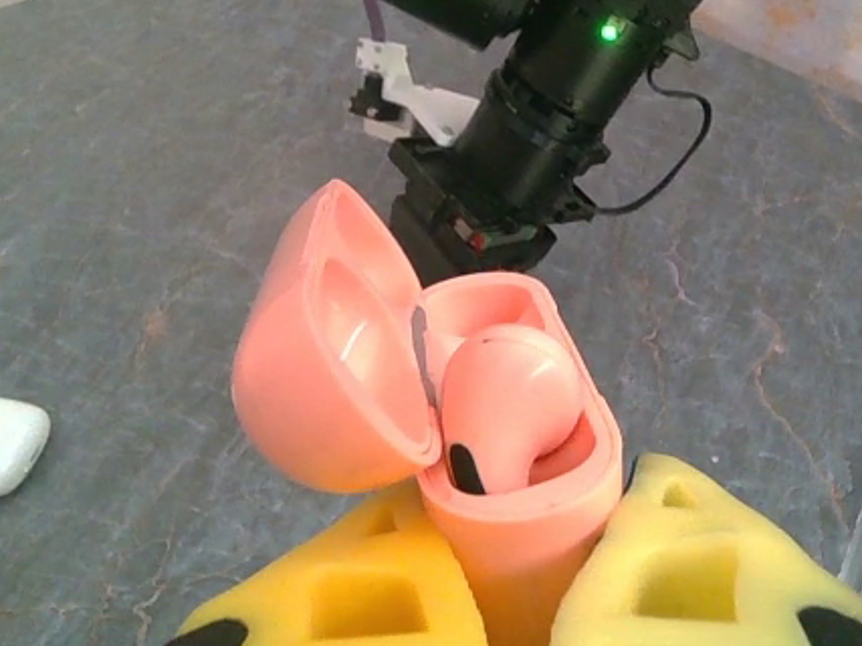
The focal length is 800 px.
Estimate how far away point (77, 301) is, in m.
0.429
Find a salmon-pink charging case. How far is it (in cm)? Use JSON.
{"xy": [517, 535], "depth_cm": 7.3}
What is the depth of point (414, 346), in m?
0.096
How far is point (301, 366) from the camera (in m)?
0.068
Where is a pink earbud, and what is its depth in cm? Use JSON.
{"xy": [513, 392], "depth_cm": 7.9}
